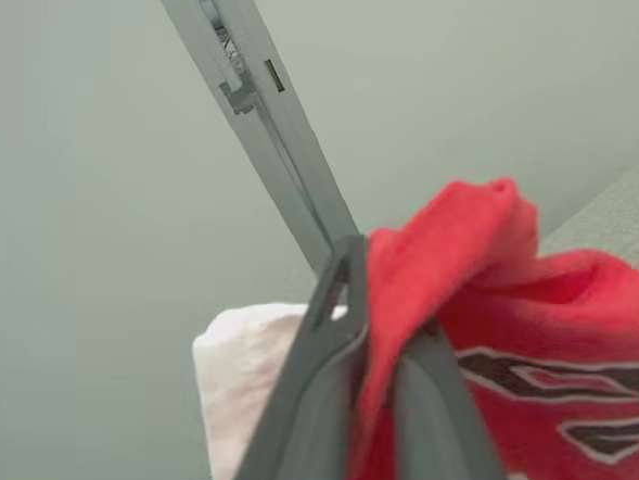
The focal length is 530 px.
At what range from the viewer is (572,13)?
0.640 meters

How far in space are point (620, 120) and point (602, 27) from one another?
5.61 inches

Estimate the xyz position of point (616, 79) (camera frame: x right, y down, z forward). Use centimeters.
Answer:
(41.5, -22.4, 70.7)

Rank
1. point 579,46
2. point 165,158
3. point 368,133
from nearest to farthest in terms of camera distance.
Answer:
point 165,158, point 368,133, point 579,46

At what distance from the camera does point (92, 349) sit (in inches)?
22.69

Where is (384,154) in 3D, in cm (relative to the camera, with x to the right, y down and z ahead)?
(7.8, -10.2, 62.8)

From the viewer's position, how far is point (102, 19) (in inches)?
18.53

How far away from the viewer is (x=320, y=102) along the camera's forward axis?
57.6cm

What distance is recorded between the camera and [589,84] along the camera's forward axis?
2.276 feet

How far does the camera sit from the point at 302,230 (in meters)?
0.627

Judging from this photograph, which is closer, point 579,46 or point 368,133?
point 368,133

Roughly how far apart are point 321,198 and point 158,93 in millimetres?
211

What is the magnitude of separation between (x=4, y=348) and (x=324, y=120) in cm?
40.1

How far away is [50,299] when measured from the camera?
1.775 ft

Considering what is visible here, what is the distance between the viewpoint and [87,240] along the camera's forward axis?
535 millimetres

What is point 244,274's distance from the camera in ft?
2.015

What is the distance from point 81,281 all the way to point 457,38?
0.488 m

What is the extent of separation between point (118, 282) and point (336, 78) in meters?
0.315

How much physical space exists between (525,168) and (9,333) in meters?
0.642

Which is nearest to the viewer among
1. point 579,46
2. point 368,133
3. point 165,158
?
point 165,158

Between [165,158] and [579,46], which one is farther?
[579,46]

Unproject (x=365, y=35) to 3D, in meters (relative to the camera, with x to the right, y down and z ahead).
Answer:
(0.049, -0.221, 0.564)
